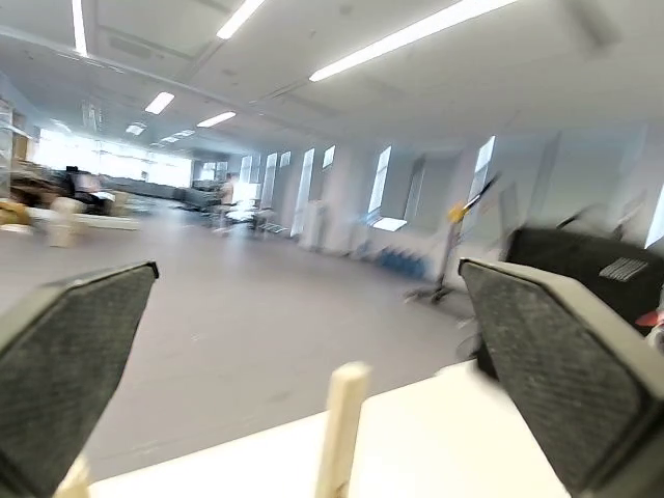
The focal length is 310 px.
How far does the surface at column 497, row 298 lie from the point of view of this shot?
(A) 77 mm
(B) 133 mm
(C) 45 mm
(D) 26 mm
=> (A)
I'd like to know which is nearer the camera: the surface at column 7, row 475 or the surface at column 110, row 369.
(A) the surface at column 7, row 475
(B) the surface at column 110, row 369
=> (A)
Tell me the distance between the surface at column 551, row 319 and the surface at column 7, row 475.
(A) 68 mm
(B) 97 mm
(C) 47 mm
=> (B)
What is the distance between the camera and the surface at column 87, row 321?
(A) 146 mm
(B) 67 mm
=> (B)
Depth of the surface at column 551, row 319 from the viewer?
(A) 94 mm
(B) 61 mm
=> (B)
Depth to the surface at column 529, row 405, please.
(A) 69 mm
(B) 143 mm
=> (A)
